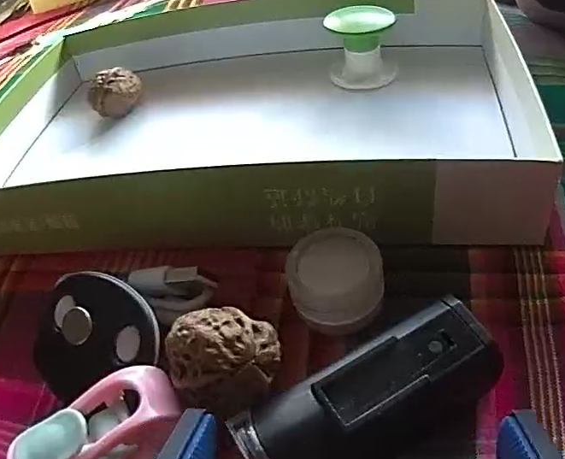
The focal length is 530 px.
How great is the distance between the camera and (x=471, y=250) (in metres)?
0.161

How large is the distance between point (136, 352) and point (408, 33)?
20.8 cm

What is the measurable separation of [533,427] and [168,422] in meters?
0.085

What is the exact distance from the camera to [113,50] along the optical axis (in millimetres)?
287

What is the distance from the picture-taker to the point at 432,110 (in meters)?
0.217

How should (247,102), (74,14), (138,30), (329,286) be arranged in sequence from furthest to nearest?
(74,14) → (138,30) → (247,102) → (329,286)

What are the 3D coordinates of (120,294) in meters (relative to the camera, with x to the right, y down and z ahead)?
(-0.046, 0.018, 0.145)

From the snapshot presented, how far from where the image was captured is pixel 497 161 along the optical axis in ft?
0.448

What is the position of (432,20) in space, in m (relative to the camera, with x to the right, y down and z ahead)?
(0.074, -0.109, 0.248)

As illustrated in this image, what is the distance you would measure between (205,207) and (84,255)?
0.061 m

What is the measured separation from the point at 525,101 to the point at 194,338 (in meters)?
0.138

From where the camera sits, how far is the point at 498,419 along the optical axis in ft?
0.396

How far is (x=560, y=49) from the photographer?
25.0 centimetres

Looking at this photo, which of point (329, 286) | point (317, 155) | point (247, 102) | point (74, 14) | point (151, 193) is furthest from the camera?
point (74, 14)

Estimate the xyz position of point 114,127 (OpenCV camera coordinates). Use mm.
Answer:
(-86, -52, 255)

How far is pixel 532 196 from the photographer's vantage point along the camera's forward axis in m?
0.143

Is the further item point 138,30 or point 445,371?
point 138,30

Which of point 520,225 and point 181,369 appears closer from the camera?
point 181,369

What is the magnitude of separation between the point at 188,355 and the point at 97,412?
31 millimetres

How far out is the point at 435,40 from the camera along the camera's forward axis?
0.255m

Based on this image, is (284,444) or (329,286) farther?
(329,286)

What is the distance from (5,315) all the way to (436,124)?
188 mm

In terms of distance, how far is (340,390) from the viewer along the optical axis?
0.372 feet
